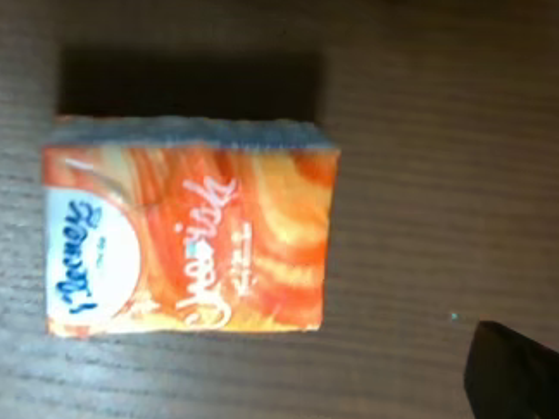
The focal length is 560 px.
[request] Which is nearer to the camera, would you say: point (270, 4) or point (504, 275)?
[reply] point (270, 4)
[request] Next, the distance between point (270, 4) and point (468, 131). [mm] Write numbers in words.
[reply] seventy-one millimetres
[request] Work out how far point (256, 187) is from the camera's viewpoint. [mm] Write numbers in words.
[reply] one hundred thirty-three millimetres
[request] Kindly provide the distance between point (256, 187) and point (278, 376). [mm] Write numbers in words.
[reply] eighty-four millimetres
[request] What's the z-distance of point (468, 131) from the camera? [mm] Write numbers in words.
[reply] one hundred seventy-seven millimetres
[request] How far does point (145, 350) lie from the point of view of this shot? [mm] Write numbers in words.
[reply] one hundred seventy-seven millimetres
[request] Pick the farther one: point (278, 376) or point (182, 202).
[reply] point (278, 376)
